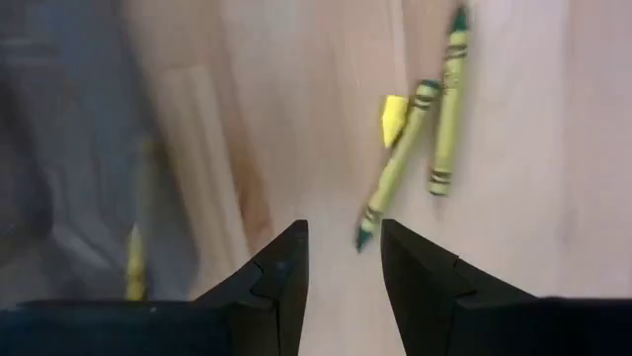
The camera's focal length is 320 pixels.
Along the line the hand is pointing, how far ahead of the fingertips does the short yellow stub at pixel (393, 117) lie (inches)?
approx. 2.3 inches
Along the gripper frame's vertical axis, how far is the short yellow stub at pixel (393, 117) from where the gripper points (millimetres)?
up: 31 millimetres
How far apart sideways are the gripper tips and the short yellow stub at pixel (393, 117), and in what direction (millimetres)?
right: 26 millimetres
